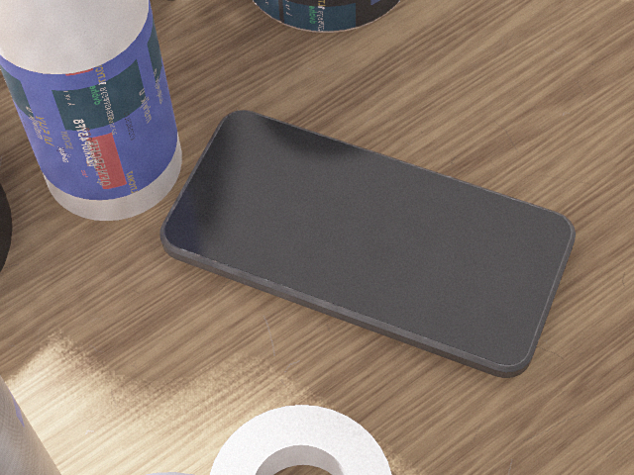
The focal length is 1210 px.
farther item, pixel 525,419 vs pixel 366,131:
pixel 366,131
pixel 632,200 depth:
463 mm
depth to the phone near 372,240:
447 mm
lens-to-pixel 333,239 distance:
448 mm
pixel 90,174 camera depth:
436 mm
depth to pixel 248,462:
393 mm
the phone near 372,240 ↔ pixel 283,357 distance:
55 mm
